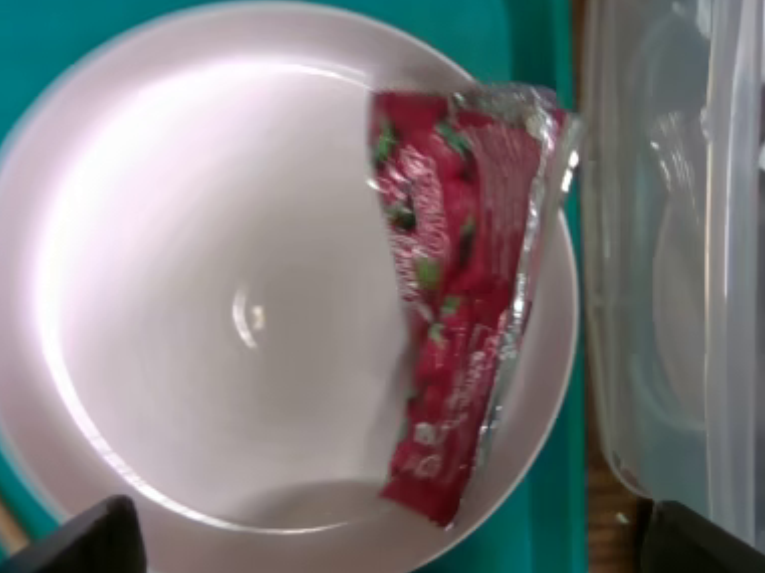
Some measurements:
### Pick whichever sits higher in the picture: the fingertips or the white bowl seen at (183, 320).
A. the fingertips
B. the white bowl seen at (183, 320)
B. the white bowl seen at (183, 320)

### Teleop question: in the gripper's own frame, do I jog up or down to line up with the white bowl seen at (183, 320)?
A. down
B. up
A. down

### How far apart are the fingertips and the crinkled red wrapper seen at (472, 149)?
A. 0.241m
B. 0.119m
B. 0.119m

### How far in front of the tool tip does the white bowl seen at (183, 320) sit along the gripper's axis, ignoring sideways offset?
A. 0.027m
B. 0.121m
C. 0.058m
B. 0.121m

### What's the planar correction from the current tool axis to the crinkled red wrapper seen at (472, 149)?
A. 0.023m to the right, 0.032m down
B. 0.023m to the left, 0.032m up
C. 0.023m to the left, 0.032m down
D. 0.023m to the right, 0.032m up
D. 0.023m to the right, 0.032m up

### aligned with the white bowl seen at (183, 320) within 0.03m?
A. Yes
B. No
B. No

